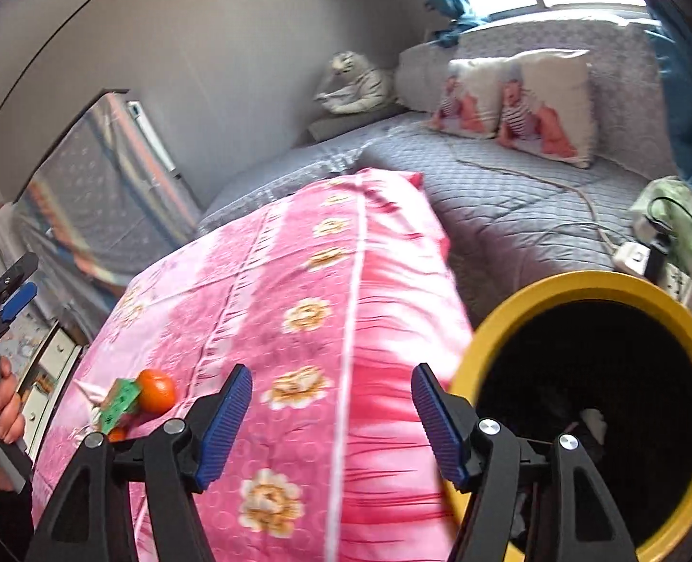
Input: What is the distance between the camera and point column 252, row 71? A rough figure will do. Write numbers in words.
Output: six feet
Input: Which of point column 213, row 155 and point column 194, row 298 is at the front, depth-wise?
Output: point column 194, row 298
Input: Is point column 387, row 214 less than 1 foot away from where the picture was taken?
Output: no
